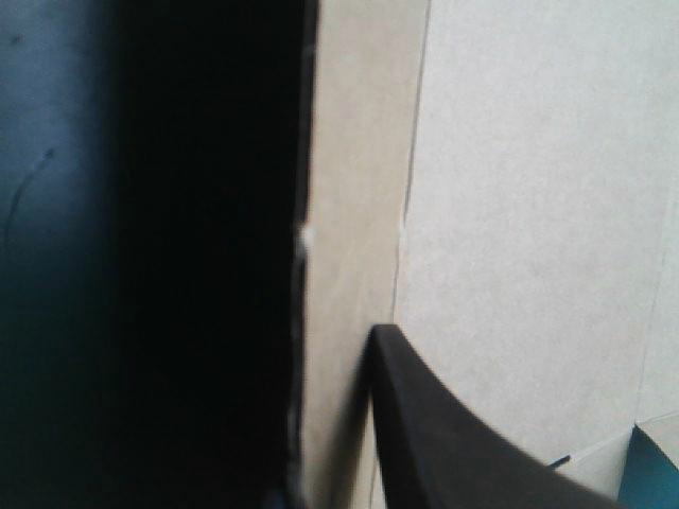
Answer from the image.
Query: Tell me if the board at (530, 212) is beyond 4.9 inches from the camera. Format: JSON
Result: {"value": true}
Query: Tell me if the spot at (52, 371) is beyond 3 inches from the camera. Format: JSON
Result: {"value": true}
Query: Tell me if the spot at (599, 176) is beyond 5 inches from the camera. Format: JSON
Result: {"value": true}
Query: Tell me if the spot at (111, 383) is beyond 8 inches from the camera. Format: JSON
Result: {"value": false}
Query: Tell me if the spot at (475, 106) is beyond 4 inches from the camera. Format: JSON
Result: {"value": true}
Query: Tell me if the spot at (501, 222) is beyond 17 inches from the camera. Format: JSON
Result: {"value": false}
